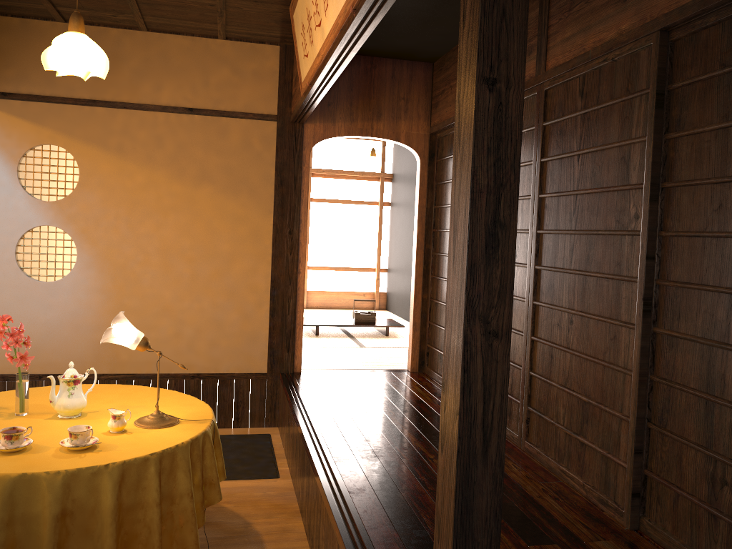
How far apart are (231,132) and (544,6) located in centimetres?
254

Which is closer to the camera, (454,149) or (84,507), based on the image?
(454,149)

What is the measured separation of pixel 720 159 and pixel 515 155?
4.48 feet

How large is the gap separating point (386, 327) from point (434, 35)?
3.57m

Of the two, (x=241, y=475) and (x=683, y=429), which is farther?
(x=241, y=475)

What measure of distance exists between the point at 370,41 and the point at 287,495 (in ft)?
10.6

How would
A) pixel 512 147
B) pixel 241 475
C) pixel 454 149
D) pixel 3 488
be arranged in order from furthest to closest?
pixel 241 475
pixel 3 488
pixel 454 149
pixel 512 147

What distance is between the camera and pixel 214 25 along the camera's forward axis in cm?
459

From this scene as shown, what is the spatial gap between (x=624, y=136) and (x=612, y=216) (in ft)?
1.13

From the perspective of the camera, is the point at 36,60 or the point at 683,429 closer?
the point at 683,429

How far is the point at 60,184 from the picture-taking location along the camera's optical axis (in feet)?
23.8

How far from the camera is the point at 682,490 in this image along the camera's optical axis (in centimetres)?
235

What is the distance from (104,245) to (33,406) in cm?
195

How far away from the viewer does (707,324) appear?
7.46 ft

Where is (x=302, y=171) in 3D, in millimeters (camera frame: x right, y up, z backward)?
(-506, 673, -5063)

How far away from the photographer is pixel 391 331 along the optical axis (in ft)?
24.7

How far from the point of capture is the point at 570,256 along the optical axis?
311cm

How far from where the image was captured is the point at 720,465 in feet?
7.18

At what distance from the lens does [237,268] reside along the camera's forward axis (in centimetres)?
499

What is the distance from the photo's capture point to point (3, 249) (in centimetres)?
462

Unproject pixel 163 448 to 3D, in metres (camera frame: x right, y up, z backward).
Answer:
(-0.81, -0.77, -2.54)

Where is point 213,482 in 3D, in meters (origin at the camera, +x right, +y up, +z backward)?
(-0.68, -1.01, -2.82)

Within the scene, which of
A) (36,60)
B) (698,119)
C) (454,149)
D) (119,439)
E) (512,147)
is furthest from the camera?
(36,60)
